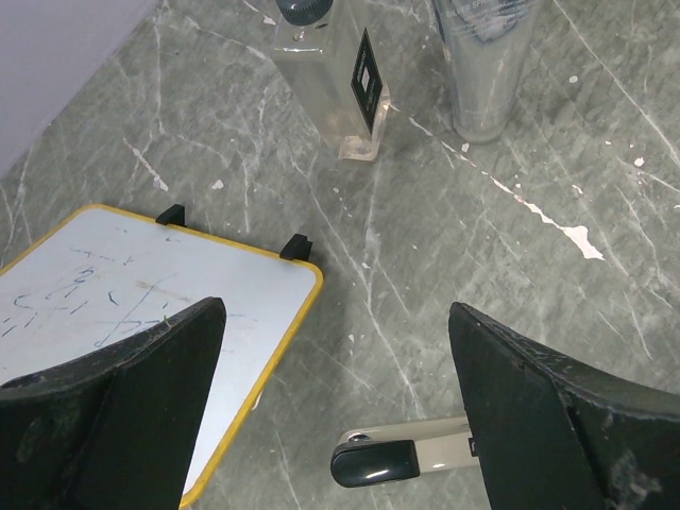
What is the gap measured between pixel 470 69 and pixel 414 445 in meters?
0.27

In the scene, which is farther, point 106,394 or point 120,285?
point 120,285

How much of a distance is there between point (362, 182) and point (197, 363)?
0.31m

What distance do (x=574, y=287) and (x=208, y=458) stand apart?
0.998 ft

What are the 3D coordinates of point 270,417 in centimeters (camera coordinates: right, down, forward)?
(-6.4, 14.7, 38.4)

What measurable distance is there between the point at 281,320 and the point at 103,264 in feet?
0.63

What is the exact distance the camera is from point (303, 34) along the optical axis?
0.27m

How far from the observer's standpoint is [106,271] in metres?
0.39

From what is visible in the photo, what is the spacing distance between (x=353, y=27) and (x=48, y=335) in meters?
0.34

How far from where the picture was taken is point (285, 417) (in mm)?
380

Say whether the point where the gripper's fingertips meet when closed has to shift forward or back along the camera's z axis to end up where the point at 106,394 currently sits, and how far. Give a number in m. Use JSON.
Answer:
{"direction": "back", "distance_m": 0.072}

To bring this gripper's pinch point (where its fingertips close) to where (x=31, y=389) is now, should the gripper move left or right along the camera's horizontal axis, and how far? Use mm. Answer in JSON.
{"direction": "left", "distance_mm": 53}

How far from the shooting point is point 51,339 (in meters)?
0.34

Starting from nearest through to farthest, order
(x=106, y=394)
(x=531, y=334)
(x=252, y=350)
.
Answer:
(x=106, y=394) < (x=252, y=350) < (x=531, y=334)

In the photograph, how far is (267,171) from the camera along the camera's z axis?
441 mm

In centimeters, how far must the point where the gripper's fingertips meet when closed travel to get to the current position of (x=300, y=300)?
20.1

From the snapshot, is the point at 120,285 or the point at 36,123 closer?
the point at 120,285

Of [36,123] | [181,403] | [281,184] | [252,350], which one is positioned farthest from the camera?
[36,123]

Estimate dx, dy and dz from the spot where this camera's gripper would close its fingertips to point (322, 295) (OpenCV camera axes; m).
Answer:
(-0.017, 0.017, 0.246)

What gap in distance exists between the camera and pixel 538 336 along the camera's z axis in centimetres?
33.8

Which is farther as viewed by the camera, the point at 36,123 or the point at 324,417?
the point at 36,123

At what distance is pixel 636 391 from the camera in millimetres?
74

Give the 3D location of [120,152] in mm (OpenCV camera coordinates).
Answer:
(-267, -129, 503)

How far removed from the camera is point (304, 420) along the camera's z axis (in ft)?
1.23

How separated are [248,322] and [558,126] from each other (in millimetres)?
320

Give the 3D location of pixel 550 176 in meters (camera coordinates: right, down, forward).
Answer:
(0.185, -0.071, 0.361)

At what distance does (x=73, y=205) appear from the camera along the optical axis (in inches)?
19.91
